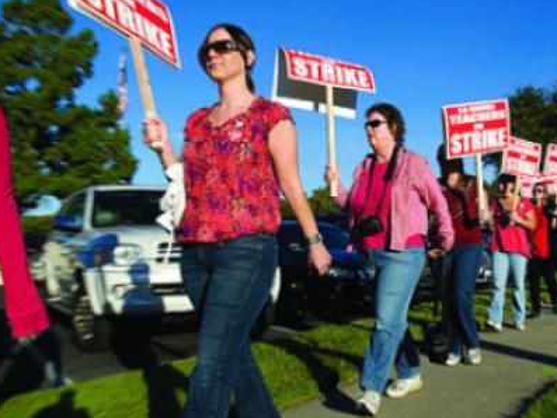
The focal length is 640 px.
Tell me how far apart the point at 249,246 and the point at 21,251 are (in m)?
1.02

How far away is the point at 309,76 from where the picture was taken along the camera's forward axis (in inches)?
261

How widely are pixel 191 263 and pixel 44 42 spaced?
31.3 metres

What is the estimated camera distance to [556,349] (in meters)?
6.21

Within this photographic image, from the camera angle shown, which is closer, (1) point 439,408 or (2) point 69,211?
(1) point 439,408

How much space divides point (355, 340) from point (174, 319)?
75.5 inches

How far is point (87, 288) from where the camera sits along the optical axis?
646 centimetres

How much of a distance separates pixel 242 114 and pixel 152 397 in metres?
2.29

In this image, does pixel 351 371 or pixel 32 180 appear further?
pixel 32 180

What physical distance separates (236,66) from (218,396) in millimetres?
1369

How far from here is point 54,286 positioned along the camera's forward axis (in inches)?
311

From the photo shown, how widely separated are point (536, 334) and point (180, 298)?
392 cm

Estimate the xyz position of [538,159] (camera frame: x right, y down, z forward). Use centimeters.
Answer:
(438, -84, 1117)

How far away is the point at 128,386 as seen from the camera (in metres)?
4.44

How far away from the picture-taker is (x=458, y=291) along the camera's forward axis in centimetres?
535

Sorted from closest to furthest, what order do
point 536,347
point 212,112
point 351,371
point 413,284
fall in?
point 212,112 < point 413,284 < point 351,371 < point 536,347

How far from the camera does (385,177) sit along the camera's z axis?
4181 millimetres

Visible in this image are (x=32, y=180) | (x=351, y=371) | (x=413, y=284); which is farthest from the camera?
(x=32, y=180)

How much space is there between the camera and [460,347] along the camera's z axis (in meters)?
5.48

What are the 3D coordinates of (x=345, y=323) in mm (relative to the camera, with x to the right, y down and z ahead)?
(879, 1501, 8466)

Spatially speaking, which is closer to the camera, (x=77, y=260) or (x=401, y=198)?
(x=401, y=198)

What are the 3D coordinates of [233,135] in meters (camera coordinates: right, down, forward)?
(-0.18, -0.30, 2.62)

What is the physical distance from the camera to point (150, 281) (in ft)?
21.4
